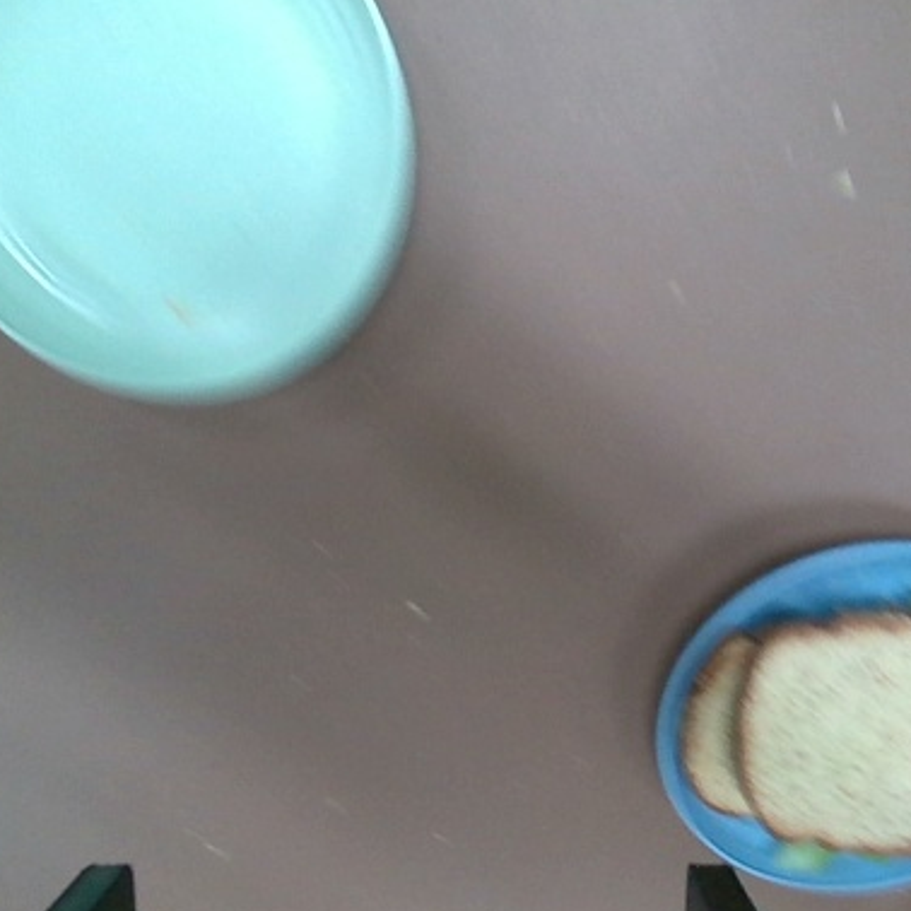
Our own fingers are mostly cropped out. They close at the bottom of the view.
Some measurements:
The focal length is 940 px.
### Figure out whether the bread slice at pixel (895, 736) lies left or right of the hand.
Right.

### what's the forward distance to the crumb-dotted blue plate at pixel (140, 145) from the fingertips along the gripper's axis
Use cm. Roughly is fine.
Roughly 21 centimeters.

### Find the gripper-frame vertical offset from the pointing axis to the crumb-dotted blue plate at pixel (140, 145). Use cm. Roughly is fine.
19 centimeters up.

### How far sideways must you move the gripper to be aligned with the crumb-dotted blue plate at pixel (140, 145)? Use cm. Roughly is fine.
12 centimeters to the left.

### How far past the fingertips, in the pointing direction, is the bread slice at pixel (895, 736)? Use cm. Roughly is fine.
Roughly 25 centimeters.

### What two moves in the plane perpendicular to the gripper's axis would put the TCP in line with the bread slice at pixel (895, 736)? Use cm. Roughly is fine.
20 centimeters to the right and 5 centimeters down.

